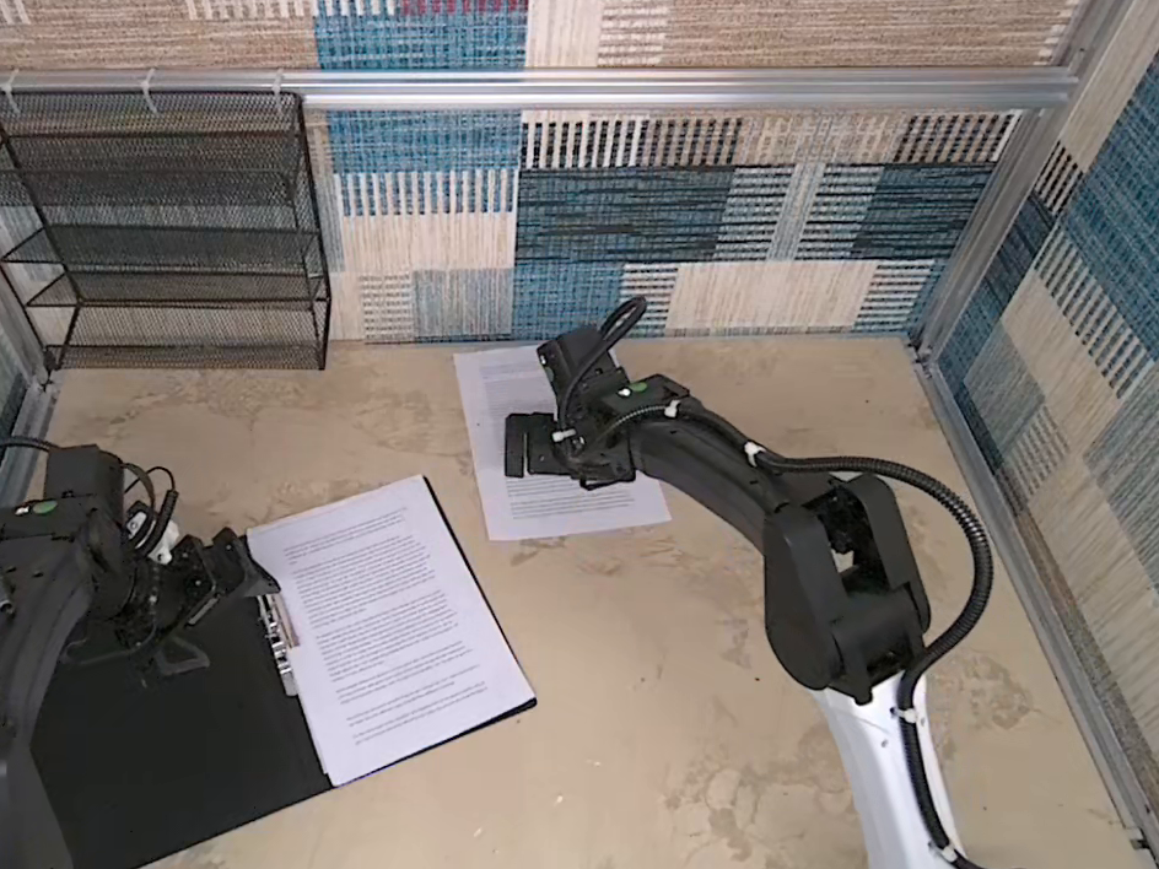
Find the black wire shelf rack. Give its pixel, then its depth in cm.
(135, 230), 112.3 cm
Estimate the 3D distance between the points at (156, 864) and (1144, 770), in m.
0.946
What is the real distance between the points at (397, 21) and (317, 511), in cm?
53.0
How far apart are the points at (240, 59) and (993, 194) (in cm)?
85.7
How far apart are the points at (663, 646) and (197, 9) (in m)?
0.790
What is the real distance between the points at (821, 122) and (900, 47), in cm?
10.4
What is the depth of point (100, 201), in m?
1.091
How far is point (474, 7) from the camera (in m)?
0.921
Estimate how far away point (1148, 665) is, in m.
0.899
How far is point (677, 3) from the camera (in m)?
0.916
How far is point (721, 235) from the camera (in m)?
1.161
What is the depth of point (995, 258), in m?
1.125
